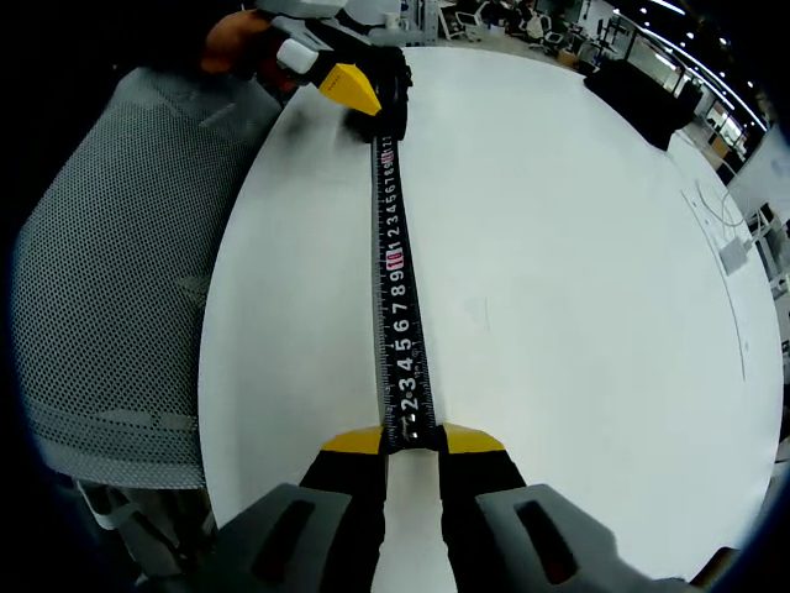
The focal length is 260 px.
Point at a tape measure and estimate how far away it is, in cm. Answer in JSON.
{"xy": [401, 361], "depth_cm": 12.8}
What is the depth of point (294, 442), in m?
0.122
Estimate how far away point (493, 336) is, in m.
0.138
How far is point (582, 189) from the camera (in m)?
0.179
